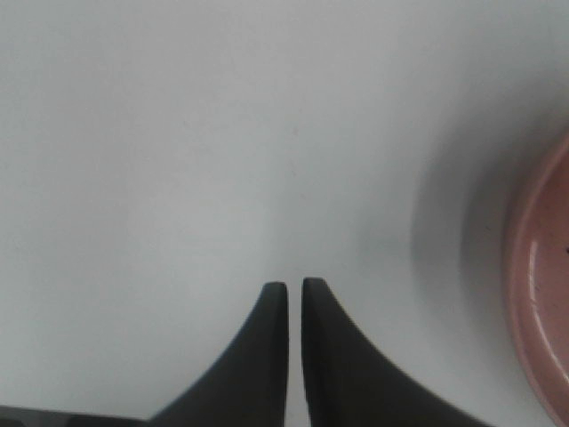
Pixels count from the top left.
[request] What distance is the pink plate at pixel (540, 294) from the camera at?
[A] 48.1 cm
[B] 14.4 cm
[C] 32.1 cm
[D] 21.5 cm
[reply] D
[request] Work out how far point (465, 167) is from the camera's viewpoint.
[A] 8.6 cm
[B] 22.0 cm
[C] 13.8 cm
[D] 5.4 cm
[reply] B
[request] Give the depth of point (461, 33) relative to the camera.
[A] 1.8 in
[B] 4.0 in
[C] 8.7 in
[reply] C
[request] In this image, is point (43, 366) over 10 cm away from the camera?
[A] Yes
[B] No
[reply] A
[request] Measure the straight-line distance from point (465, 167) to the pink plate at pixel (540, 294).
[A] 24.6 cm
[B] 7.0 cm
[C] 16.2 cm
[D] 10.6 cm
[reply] B
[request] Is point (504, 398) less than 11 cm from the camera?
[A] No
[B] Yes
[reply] A
